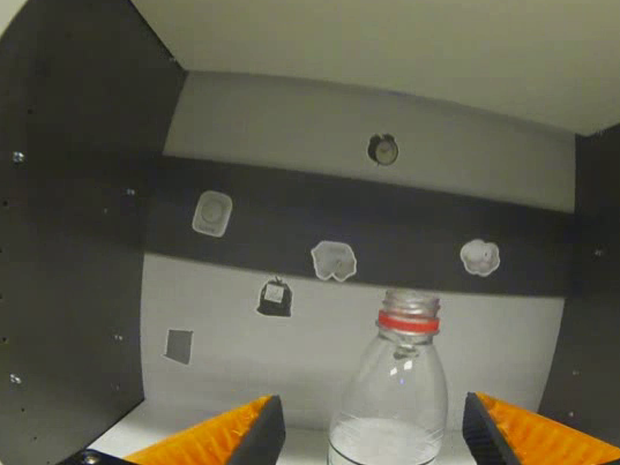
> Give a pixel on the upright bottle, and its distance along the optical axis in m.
(385, 435), 0.155m
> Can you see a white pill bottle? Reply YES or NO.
NO.
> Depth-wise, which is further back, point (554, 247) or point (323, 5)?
point (554, 247)
